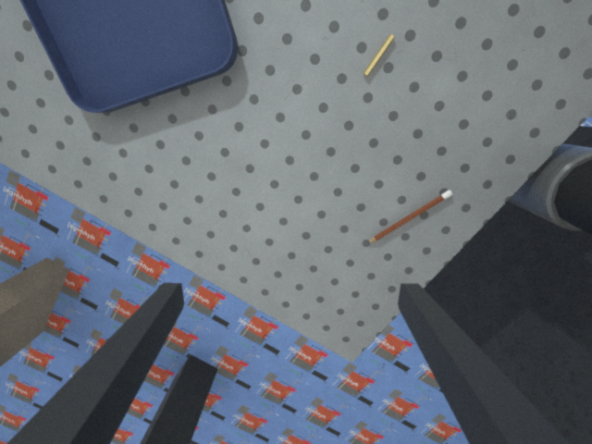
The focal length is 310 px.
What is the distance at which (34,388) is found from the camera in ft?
5.67

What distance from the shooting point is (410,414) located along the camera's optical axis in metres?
1.63

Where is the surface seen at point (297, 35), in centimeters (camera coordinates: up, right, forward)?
(19.0, 0.1, 31.2)

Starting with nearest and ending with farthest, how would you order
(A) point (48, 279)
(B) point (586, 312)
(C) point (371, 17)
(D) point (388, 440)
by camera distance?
(C) point (371, 17)
(B) point (586, 312)
(A) point (48, 279)
(D) point (388, 440)

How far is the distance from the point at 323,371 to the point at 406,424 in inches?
22.48

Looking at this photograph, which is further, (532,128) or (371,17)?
(532,128)

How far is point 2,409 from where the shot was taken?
180.6cm

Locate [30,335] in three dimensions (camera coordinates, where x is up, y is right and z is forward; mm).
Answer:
(-539, -1261, 1460)

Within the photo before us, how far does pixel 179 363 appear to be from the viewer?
159.7 cm

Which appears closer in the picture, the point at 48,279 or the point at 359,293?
the point at 359,293

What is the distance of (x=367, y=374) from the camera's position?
1.55 m

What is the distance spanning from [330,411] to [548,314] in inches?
56.15

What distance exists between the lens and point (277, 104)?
336 millimetres

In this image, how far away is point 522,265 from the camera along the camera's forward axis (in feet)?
2.11

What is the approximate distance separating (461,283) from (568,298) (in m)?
0.25

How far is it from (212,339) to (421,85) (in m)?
1.52

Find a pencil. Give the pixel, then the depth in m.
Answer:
(412, 215), 0.364 m

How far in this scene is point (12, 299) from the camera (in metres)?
1.18
